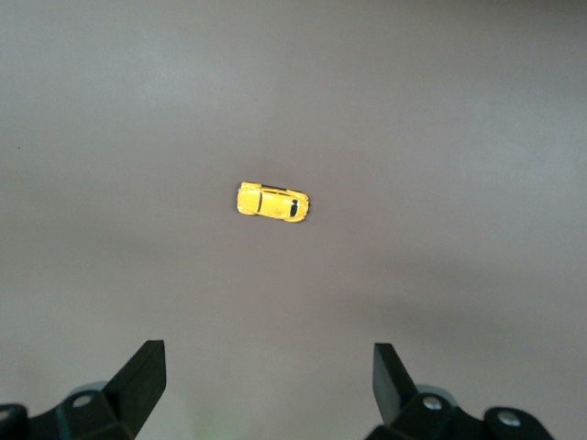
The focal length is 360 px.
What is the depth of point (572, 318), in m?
0.549
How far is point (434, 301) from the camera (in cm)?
55.7
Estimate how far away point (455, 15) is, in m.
0.481
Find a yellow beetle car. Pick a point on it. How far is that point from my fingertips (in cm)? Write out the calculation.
Where the fingertips would meet: at (272, 350), depth: about 16.4 cm
Yellow beetle car: at (273, 201), depth: about 50.6 cm
Ahead = object depth - fingertip depth = 50.6 - 16.4 = 34.2 cm
Right of the fingertips: about -2.0 cm
Down from the fingertips: about -8.8 cm
Straight-line distance = sqrt(ahead^2 + right^2 + down^2) = sqrt(34.2^2 + (-2.0)^2 + (-8.8)^2) = 35.4 cm
